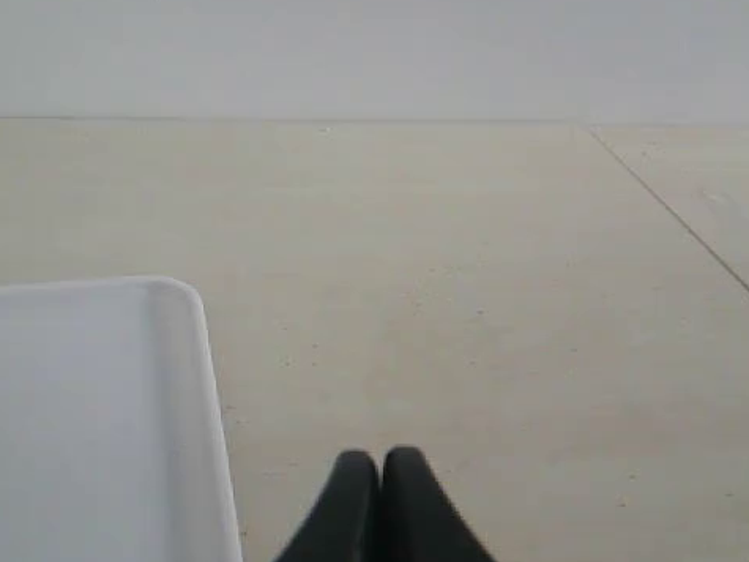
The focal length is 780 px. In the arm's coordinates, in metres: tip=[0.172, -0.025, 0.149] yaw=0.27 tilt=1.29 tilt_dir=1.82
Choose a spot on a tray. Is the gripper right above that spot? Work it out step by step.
Tray: pixel (43, 474)
Going straight down, the gripper lands: below the image
Offset right in the image ≈ -0.132 m
Offset up in the image ≈ 0.150 m
Image right, in the arm's axes = (cos(yaw), sin(yaw)) = (cos(0.27), sin(0.27)) = (0.964, 0.267)
Image up, in the arm's axes = (-sin(yaw), cos(yaw)) = (-0.267, 0.964)
Move = offset right * image right + offset up * image up = -0.132 * (0.964, 0.267) + 0.150 * (-0.267, 0.964) = (-0.167, 0.109) m
New position = tip + move = (0.172, -0.025) + (-0.167, 0.109) = (0.005, 0.084) m
Distance to move = sqrt((-0.167)^2 + 0.109^2) = 0.199 m
Lined up (within 0.02 m)? 0.199 >= 0.02, so no
